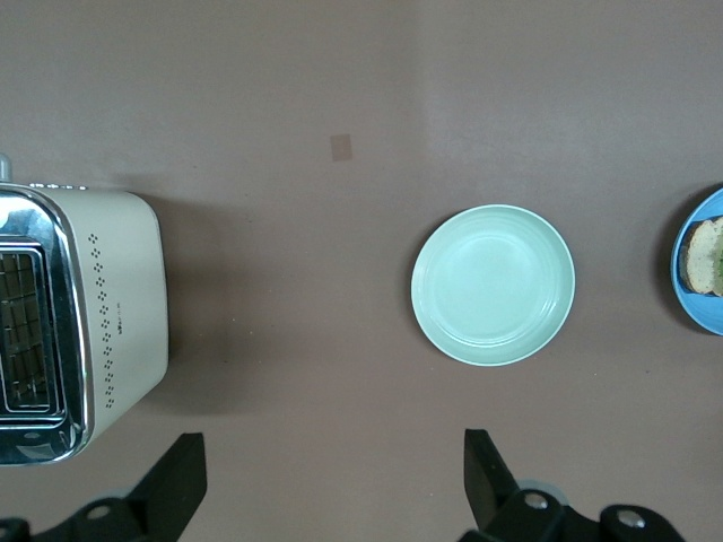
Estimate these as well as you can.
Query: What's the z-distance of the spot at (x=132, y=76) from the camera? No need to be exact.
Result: Approximately 50 centimetres.
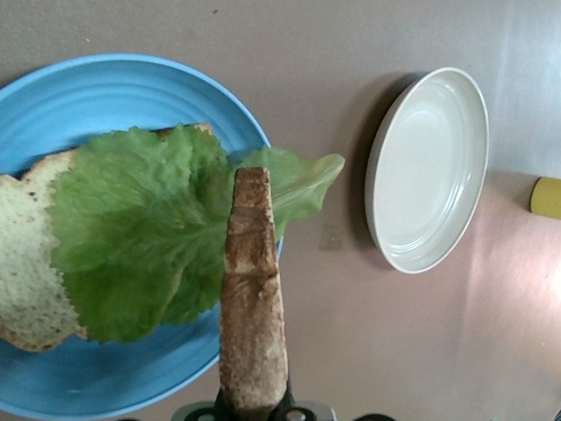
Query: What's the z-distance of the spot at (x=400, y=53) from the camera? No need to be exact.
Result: Approximately 39 centimetres.
